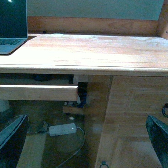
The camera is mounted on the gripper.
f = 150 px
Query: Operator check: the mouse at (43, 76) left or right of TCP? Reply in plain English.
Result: Left for the mouse at (43, 76).
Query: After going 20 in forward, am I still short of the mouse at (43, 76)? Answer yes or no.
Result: no
